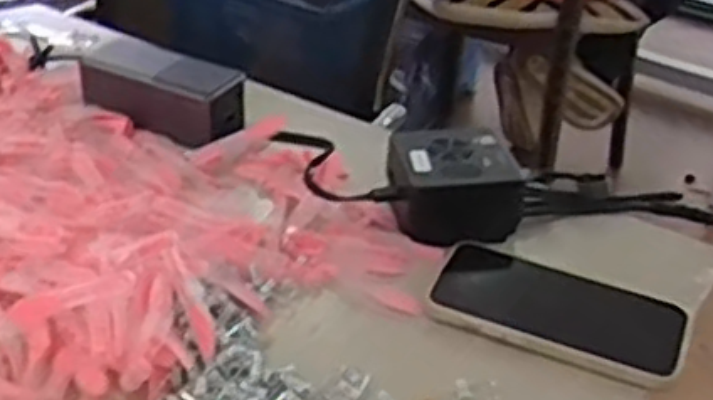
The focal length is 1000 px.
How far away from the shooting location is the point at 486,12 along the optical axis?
1636 millimetres

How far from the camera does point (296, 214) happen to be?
65.9cm

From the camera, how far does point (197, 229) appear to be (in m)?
0.63

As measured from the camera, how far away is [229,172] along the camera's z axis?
70.6 centimetres

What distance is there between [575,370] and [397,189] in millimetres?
165

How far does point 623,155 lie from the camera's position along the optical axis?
2.10 meters

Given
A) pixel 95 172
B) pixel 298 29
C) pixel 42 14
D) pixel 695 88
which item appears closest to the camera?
pixel 95 172

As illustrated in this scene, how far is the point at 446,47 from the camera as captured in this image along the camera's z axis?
2.02 metres

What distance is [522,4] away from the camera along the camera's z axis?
1.62 metres

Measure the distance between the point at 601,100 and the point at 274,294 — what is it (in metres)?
1.45

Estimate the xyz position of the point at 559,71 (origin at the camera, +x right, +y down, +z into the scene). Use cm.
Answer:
(34.0, -21.7, 169.4)

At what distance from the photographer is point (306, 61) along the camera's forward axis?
180.1 cm

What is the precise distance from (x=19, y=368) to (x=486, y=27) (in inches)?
49.84

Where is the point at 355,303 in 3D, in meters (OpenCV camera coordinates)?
(-0.001, 0.062, 0.601)

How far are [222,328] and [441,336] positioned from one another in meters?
0.12

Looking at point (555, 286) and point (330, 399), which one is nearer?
point (330, 399)

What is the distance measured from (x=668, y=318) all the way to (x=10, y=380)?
0.38 metres

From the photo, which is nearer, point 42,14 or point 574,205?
point 574,205

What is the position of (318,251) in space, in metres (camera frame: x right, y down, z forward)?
(-0.024, 0.032, 0.628)

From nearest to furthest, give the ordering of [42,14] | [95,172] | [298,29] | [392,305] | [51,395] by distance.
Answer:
1. [51,395]
2. [392,305]
3. [95,172]
4. [42,14]
5. [298,29]

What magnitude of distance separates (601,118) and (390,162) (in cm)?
136.3

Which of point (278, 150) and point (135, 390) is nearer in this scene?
point (135, 390)

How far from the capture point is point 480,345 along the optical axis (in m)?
0.57
